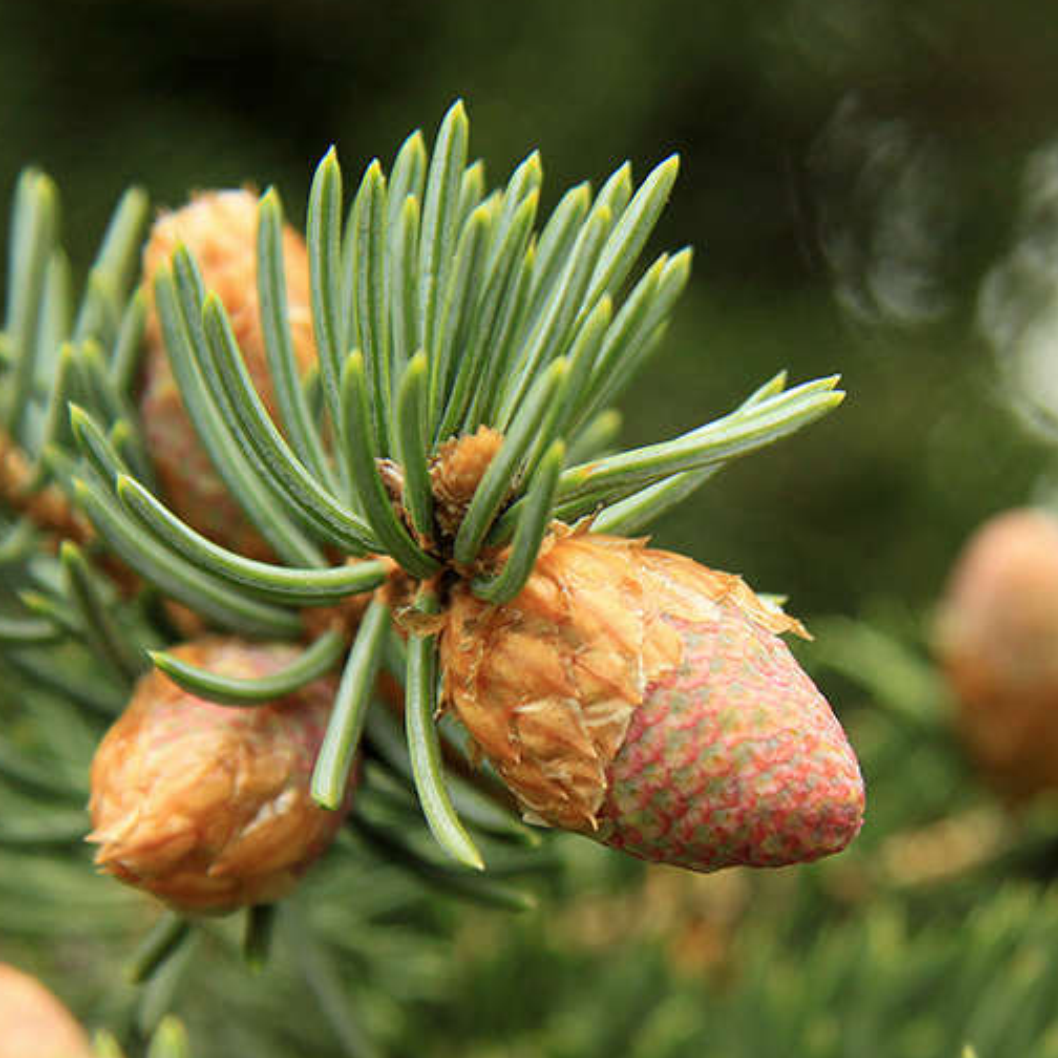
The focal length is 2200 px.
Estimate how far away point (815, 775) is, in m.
0.100
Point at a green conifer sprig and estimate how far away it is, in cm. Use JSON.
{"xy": [297, 456], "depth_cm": 11.3}
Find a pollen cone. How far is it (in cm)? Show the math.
Position in the image: (653, 708)
Edge pixels: (452, 599), (859, 826)
Span in the image = √((859 − 452)² + (826 − 599)²) = 466 px
Real span ≈ 2.2 cm
Depth = focal length × real span ÷ span in the image = 2200 × 2.2 ÷ 466 = 10.4 cm
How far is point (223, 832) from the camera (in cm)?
10.9
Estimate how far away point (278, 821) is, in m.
0.111
